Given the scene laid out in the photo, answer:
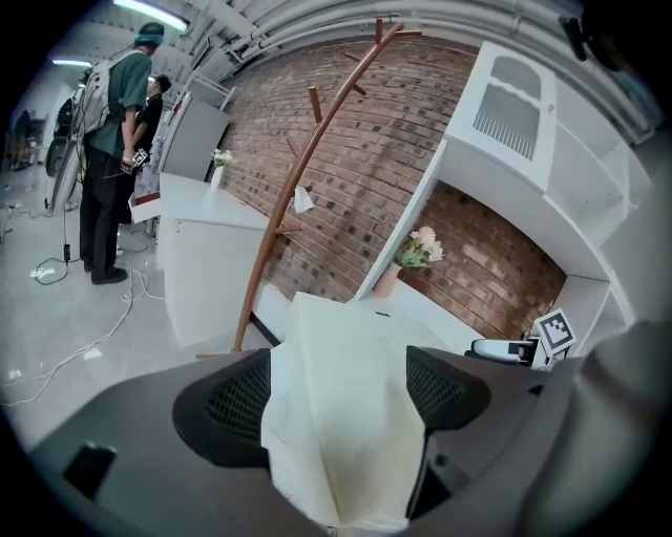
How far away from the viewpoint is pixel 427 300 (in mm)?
560

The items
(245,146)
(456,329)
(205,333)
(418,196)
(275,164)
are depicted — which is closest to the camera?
(418,196)

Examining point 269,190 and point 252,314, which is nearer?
point 269,190

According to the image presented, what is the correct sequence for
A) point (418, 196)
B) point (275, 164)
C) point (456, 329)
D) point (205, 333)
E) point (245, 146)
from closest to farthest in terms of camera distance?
1. point (418, 196)
2. point (456, 329)
3. point (205, 333)
4. point (275, 164)
5. point (245, 146)

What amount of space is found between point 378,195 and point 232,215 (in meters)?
0.697

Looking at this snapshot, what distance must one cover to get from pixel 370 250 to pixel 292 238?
1.517 feet

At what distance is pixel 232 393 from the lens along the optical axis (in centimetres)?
4.6

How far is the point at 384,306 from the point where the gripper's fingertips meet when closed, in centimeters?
43.3

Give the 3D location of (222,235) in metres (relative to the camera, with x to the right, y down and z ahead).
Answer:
(-0.479, -0.141, 0.561)

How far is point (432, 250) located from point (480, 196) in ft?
0.934

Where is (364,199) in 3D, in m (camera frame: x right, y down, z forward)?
(0.124, -0.331, 0.709)

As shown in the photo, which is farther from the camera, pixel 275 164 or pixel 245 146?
pixel 245 146

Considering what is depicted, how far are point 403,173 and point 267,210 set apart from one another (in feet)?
2.803

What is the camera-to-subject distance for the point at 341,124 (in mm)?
712

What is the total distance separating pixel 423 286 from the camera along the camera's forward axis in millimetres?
634

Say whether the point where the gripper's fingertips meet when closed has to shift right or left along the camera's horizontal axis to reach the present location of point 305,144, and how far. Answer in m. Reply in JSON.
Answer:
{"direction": "left", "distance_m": 0.097}

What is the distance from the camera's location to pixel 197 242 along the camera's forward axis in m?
0.487

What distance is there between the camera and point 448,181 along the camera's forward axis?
1.585 feet

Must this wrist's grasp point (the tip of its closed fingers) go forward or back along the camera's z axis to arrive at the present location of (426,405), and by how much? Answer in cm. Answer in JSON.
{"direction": "back", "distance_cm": 5.1}

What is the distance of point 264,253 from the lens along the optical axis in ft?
1.473

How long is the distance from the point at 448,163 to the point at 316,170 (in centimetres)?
66.7

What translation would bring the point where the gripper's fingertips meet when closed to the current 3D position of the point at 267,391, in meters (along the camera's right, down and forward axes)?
(-0.048, 0.016, -0.038)

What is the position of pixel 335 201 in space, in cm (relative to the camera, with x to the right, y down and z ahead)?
(-1.6, -34.6, 77.1)

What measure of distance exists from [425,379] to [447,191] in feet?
2.450

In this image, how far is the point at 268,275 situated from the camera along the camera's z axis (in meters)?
1.010

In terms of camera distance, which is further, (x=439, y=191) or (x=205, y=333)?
(x=205, y=333)

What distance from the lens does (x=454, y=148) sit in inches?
12.14
